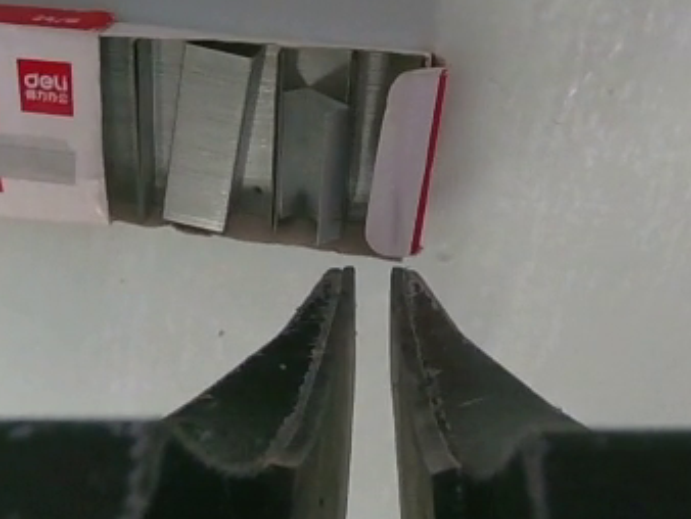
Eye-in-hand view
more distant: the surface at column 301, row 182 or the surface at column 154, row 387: The surface at column 154, row 387
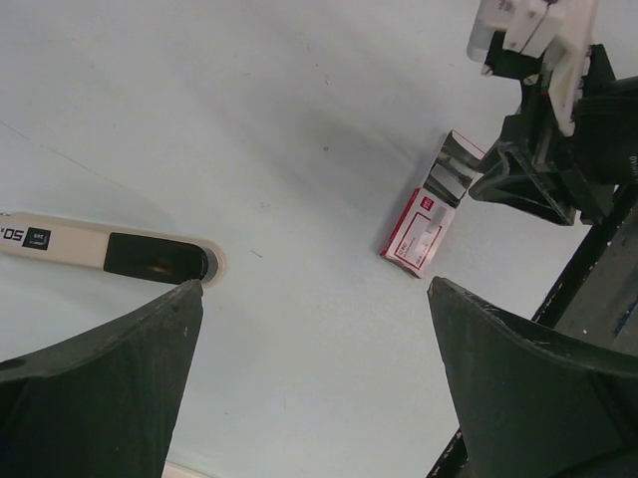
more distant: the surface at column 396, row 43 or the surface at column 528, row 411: The surface at column 396, row 43
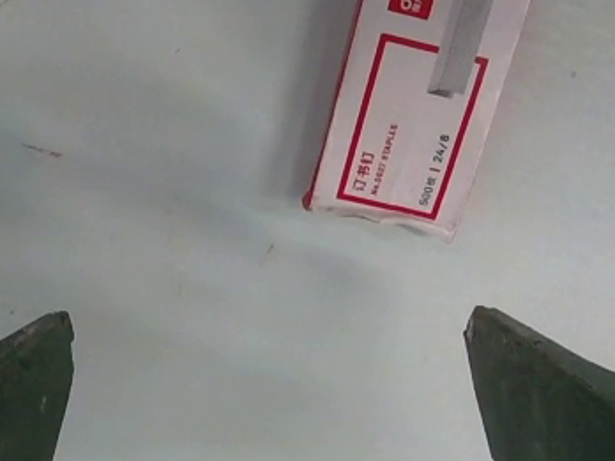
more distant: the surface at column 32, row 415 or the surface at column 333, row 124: The surface at column 333, row 124
